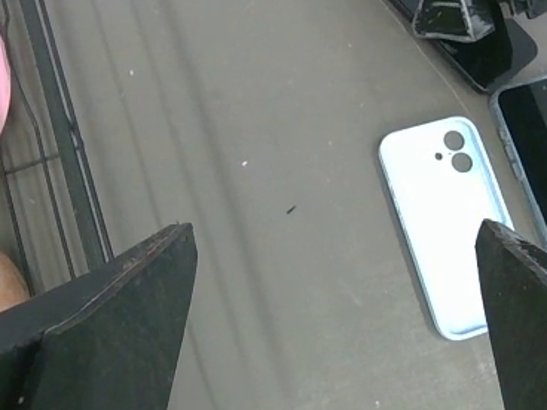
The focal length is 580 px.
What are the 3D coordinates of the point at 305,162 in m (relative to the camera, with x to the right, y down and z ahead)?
(0.024, -0.031, 0.417)

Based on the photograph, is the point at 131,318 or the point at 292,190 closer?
the point at 131,318

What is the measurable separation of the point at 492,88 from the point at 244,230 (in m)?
0.216

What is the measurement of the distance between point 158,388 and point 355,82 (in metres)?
0.344

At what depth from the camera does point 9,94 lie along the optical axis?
1.292ft

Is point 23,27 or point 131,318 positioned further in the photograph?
point 23,27

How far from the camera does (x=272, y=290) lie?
0.399 metres

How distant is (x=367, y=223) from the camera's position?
1.345ft

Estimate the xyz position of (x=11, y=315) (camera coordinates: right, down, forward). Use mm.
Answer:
(-40, 17, 94)

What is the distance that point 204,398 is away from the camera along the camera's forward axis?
1.263 ft

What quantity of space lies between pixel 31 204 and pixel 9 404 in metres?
0.360

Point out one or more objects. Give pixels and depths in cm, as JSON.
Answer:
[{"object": "light blue phone case", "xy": [445, 222], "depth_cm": 41.1}]

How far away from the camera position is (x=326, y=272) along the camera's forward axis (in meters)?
0.402

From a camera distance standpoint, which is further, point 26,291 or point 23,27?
point 23,27

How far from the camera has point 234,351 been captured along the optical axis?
0.391 metres

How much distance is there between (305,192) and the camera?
413 mm

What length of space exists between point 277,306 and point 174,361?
0.864 feet

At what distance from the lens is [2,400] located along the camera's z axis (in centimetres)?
7.0
